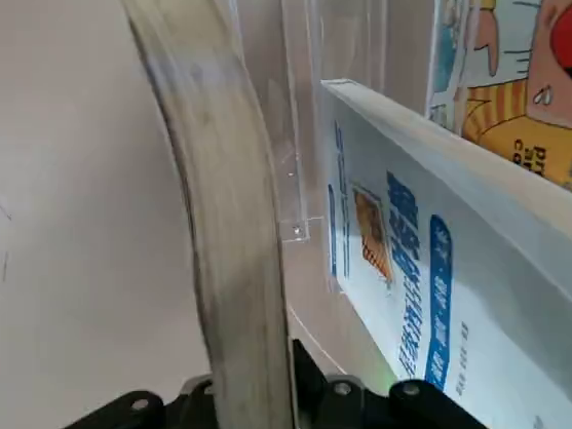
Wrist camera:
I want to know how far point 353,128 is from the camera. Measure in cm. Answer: 22.6 cm from the camera.
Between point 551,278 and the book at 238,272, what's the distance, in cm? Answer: About 8.3 cm, straight-line.
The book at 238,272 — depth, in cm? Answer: Its depth is about 8.8 cm.
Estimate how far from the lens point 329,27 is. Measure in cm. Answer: I'd say 33.0 cm.
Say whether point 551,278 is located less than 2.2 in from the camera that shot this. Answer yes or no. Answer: no
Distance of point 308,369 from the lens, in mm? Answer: Its depth is about 122 mm.
